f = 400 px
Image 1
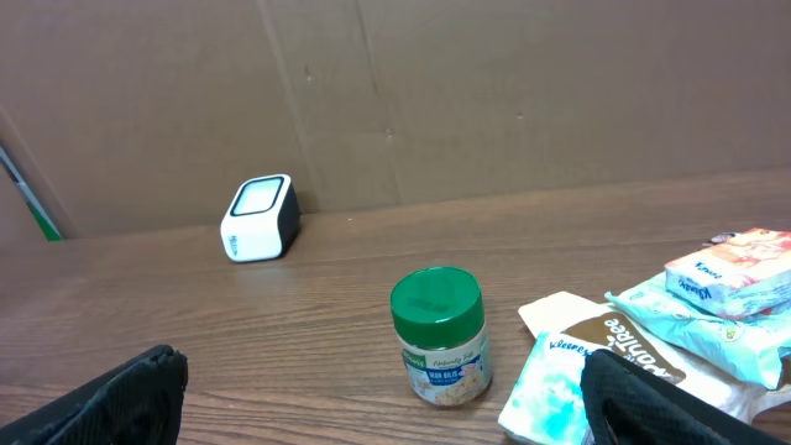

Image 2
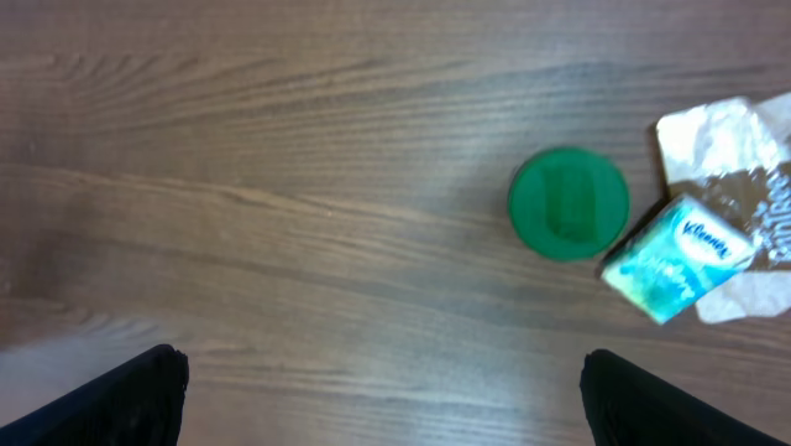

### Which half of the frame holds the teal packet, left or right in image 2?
right

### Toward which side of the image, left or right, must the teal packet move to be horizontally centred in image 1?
left

